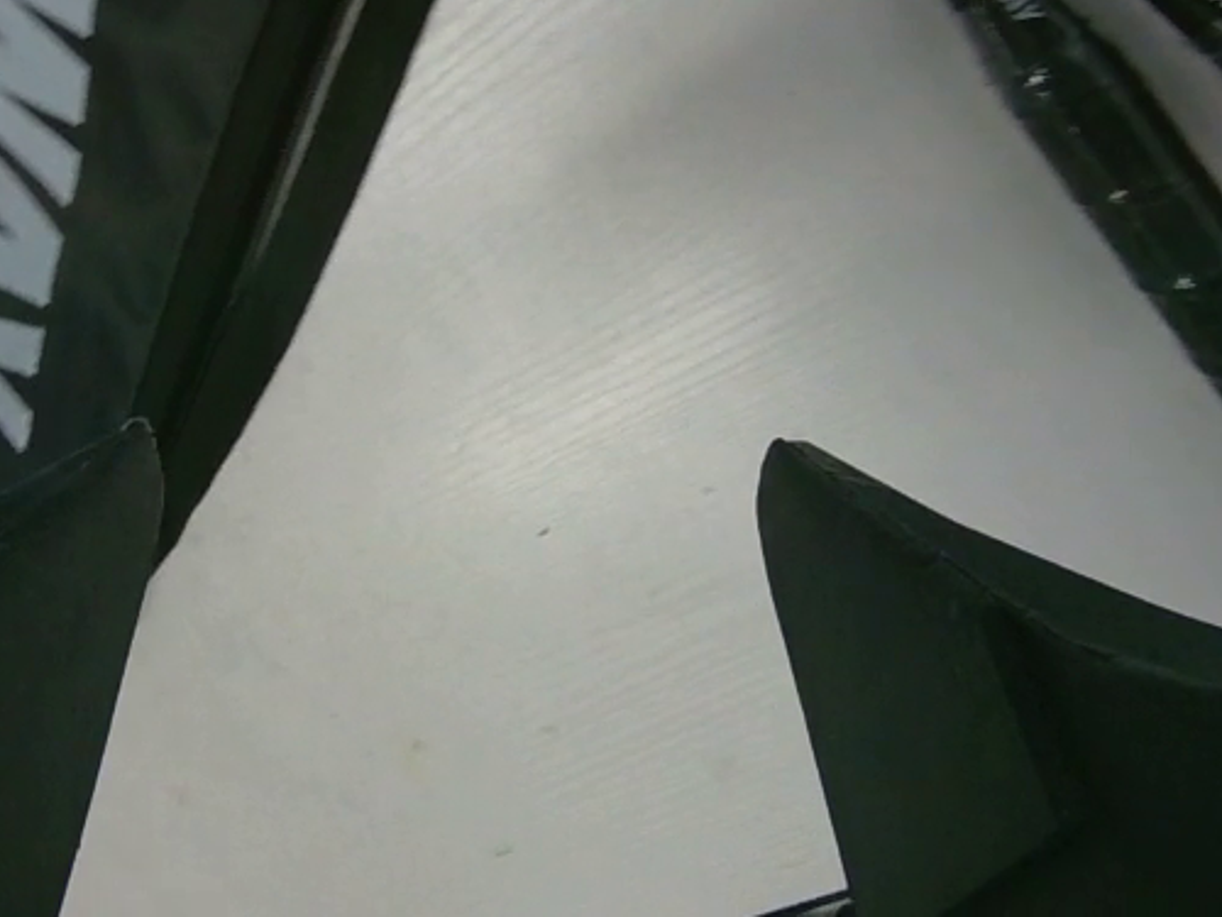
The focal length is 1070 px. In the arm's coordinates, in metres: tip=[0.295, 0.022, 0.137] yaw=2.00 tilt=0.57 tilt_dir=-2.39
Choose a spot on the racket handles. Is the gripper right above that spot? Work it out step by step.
Racket handles: pixel (1159, 160)
Spot straight below the gripper: (568, 227)
Offset right in the image: about 0.131 m
Offset up in the image: about 0.026 m
Image right, in the arm's axes = (cos(yaw), sin(yaw)) = (cos(2.00), sin(2.00)) = (-0.416, 0.909)
Image up, in the arm's axes = (-sin(yaw), cos(yaw)) = (-0.909, -0.416)
Move = offset right * image right + offset up * image up = 0.131 * (-0.416, 0.909) + 0.026 * (-0.909, -0.416) = (-0.078, 0.108) m
Target = tip + move = (0.295, 0.022) + (-0.078, 0.108) = (0.217, 0.130) m
Length of the move = sqrt((-0.078)^2 + 0.108^2) = 0.133 m
Lined up (within 0.02 m)? 0.133 >= 0.02, so no
